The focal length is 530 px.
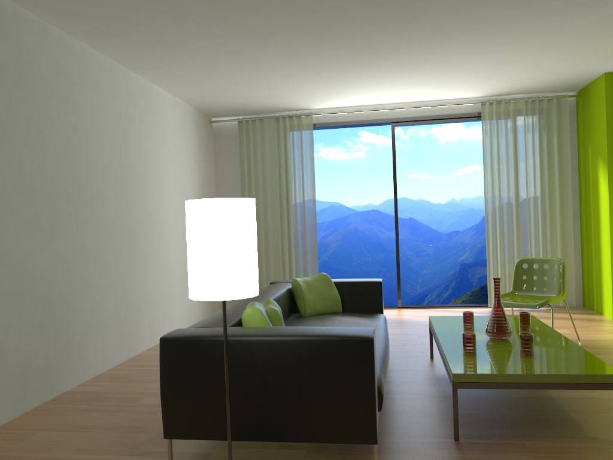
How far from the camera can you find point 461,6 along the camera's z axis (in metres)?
3.77

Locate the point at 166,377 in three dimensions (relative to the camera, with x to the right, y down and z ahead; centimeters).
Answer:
(-65, 69, 249)

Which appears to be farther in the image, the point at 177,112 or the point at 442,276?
the point at 442,276

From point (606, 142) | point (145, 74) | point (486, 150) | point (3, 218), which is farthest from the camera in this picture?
point (486, 150)

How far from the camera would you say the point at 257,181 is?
7.07 m

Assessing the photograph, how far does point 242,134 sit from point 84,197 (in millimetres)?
3241

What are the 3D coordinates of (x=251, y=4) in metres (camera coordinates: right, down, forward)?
(-0.37, -1.53, 3.59)

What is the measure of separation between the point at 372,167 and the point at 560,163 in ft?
22.4

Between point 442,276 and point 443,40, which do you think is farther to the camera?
point 442,276

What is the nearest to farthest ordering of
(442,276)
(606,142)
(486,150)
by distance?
(606,142) < (486,150) < (442,276)

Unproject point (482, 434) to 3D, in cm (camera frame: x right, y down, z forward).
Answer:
(92, 107, 277)

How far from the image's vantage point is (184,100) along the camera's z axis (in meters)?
6.19

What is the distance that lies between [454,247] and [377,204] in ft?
6.95

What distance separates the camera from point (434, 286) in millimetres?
12871

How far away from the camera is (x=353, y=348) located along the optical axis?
7.72ft

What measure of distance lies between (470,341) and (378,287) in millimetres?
1615

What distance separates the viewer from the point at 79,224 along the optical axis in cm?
405

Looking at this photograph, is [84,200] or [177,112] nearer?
[84,200]

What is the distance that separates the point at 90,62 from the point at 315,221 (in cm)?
346

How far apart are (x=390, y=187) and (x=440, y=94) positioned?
672 cm

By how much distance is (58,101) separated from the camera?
12.6ft

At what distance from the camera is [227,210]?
80.7 inches

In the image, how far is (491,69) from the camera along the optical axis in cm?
536
